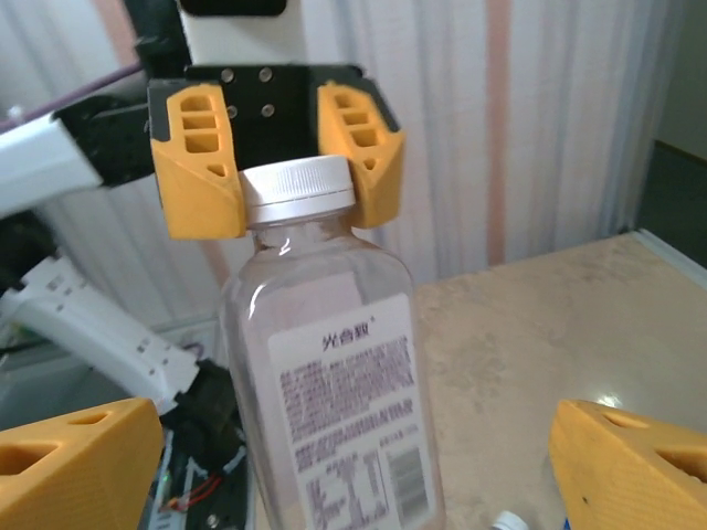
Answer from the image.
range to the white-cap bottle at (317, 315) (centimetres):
14
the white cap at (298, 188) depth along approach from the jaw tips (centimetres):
6
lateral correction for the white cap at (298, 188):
left
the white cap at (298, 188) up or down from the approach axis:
up
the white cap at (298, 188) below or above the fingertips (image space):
above
